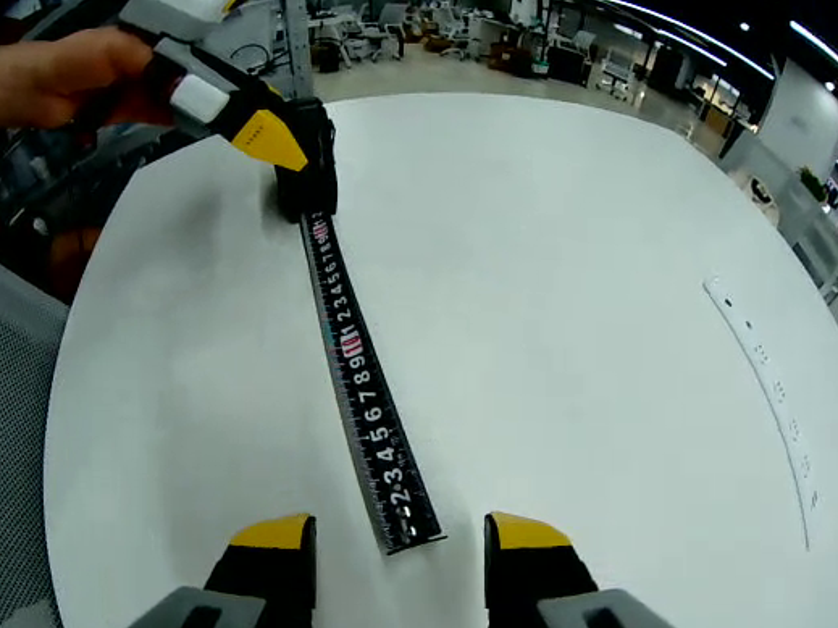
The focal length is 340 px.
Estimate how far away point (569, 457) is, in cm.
15.9
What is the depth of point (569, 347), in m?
0.191
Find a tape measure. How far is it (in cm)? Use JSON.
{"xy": [401, 507], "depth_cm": 13.2}
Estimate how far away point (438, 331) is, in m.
0.194
